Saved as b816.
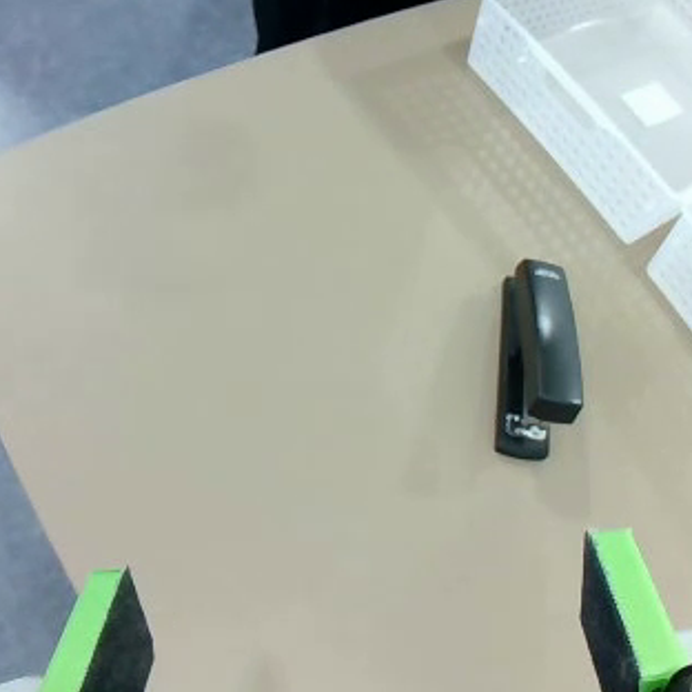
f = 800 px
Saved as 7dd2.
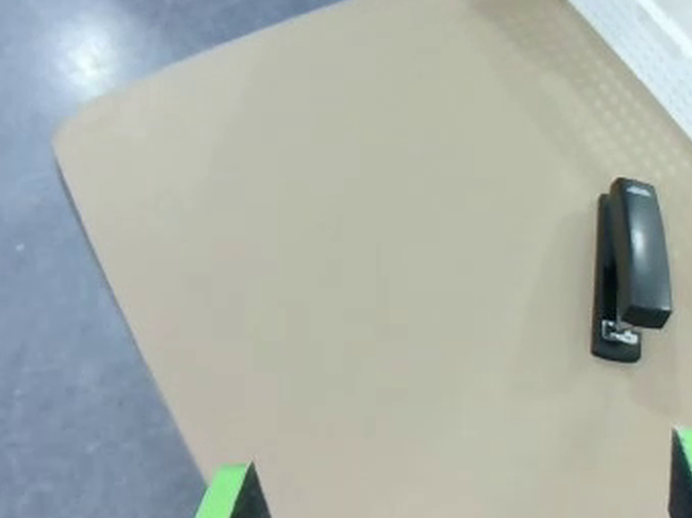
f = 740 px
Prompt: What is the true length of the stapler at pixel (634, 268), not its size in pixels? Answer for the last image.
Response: The length of the stapler at pixel (634, 268) is about 11.9 centimetres.

